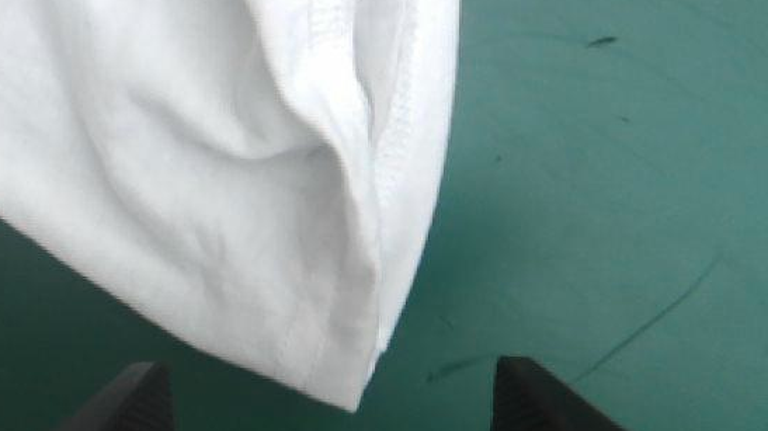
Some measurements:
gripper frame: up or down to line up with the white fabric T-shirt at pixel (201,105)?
It's up in the gripper's frame.
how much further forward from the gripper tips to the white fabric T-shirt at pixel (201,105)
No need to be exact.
Approx. 4cm.
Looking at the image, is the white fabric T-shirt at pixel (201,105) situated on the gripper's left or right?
Left, judging by the image.
